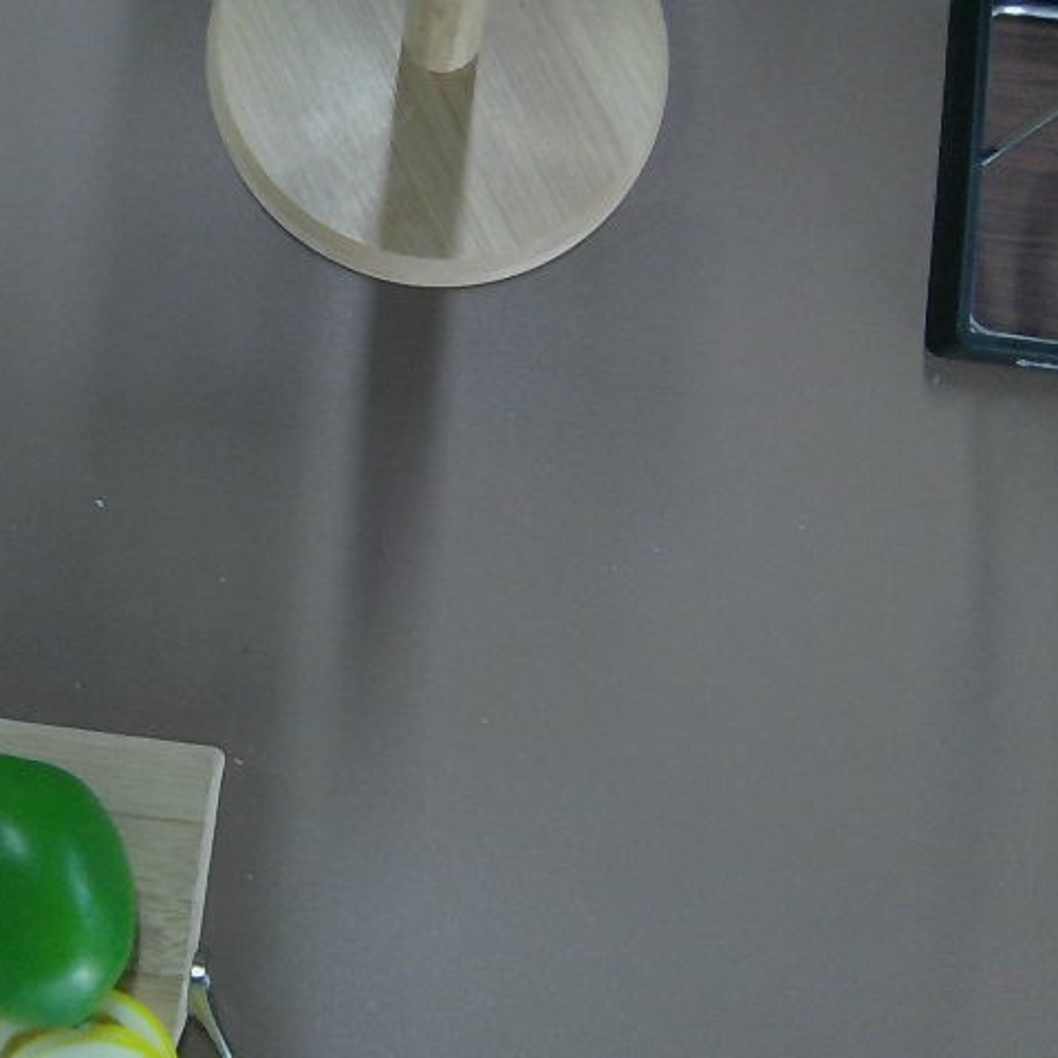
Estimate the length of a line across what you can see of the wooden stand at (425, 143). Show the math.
True size ≈ 13.9 cm
Edge pixels: (225, 143), (653, 143)
Apparent size = 653 - 225 = 428 px
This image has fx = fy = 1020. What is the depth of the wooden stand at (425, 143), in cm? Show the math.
Distance = focal length · true size / apparent size = 1020 · 13.9 / 428 = 33.1 cm
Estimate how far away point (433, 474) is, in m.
0.328
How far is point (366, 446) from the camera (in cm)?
32.8
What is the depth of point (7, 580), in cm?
32.0
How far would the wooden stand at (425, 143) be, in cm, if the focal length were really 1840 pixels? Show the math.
Distance = focal length · true size / apparent size = 1840 · 13.9 / 428 = 59.8 cm
